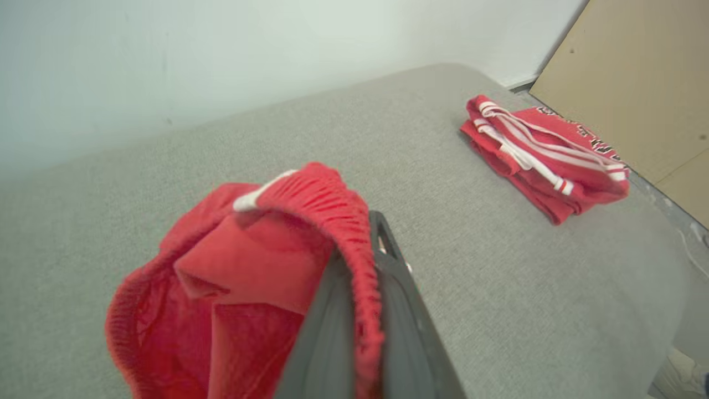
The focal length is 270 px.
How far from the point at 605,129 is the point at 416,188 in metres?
1.090

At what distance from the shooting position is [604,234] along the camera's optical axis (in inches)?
11.78

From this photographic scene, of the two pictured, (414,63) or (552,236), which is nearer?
(552,236)

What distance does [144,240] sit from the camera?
0.210 metres

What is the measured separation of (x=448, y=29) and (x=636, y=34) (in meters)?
0.656

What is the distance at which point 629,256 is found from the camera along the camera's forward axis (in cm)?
29.1

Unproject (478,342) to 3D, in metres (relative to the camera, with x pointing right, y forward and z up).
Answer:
(0.098, 0.209, -0.104)

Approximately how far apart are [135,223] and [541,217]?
0.395 meters

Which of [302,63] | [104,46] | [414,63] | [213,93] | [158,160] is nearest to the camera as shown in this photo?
[158,160]

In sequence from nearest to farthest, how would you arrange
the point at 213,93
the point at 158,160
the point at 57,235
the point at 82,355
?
the point at 82,355
the point at 57,235
the point at 158,160
the point at 213,93

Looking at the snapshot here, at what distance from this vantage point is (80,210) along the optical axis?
8.60 inches

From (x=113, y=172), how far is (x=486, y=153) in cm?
39.8

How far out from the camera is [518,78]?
1.005 meters

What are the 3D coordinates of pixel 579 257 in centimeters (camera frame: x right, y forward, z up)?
(23.5, 27.4, -4.9)

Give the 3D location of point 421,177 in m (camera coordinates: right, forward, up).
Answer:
(0.071, 0.290, 0.037)

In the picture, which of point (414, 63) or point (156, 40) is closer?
point (156, 40)

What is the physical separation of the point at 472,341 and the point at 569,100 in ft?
3.907

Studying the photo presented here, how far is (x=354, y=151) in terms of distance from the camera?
0.300 metres

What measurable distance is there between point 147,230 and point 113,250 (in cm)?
2.7

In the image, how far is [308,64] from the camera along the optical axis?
49.9cm

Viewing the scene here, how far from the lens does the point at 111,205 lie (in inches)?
8.86

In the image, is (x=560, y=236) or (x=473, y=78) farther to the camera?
(x=473, y=78)

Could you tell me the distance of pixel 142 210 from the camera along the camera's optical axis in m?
0.225
